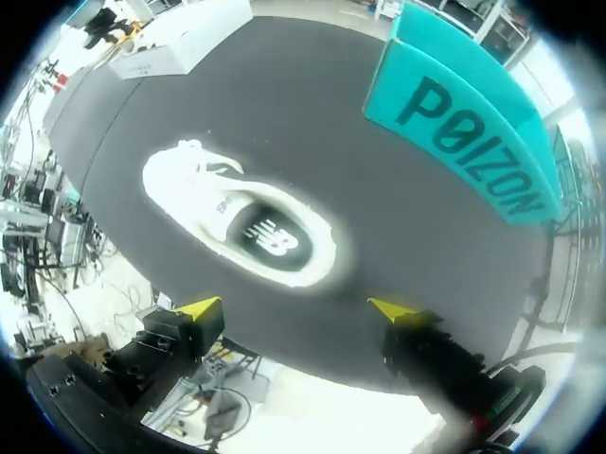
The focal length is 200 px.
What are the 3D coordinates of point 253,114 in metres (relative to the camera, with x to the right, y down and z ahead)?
(-0.069, -0.182, 0.276)

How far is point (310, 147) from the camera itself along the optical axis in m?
0.268

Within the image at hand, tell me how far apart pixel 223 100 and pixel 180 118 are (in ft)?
0.295

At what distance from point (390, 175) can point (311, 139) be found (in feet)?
0.412

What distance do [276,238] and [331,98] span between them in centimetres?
24.6

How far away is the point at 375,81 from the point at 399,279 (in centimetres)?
27.1

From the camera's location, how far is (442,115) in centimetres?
17.6

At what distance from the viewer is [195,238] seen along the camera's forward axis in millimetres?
262

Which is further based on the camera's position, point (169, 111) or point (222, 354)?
point (222, 354)

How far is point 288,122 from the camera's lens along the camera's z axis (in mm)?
273

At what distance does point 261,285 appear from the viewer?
0.833 ft

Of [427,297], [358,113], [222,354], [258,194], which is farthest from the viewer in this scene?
[222,354]

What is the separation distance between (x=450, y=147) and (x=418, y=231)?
0.142m

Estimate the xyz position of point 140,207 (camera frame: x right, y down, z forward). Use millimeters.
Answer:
(-273, -38, 271)

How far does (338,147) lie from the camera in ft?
0.874

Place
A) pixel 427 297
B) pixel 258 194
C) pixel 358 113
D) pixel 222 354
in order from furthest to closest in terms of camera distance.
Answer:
pixel 222 354
pixel 358 113
pixel 427 297
pixel 258 194

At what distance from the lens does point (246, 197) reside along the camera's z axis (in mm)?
181

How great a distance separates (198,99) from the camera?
285 mm

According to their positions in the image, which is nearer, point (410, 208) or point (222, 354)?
point (410, 208)

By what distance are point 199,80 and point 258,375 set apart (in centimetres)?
118.5

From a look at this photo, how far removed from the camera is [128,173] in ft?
0.916

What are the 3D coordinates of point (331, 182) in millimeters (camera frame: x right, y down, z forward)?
(47, -64, 262)

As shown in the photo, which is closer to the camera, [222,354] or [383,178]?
[383,178]
